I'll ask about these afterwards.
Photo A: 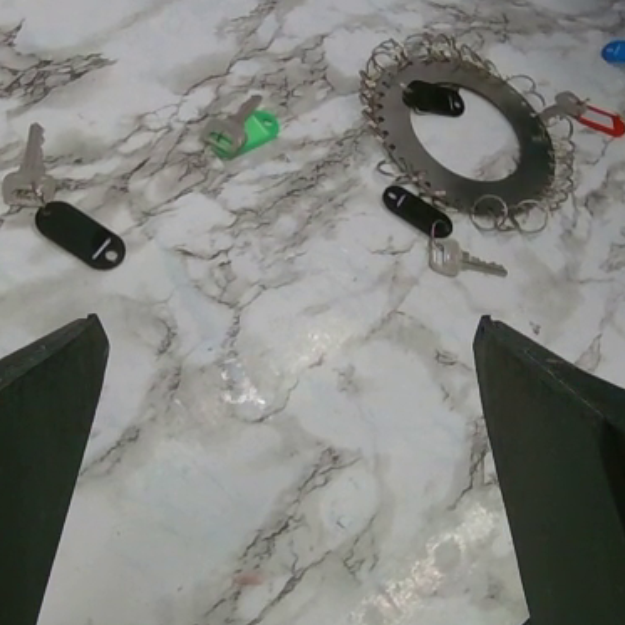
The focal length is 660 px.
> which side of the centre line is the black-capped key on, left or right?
left
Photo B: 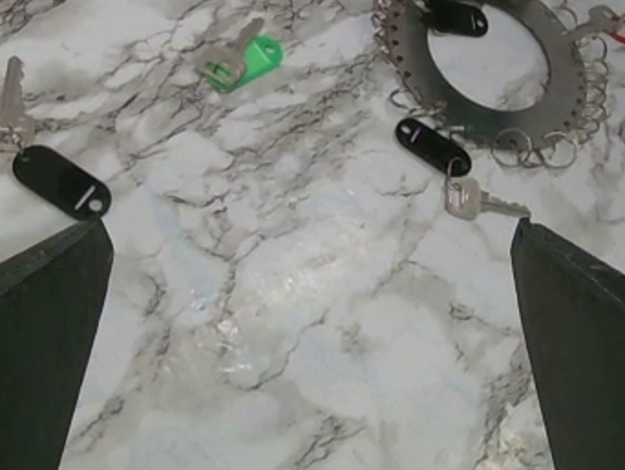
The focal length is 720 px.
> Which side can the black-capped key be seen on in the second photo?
left
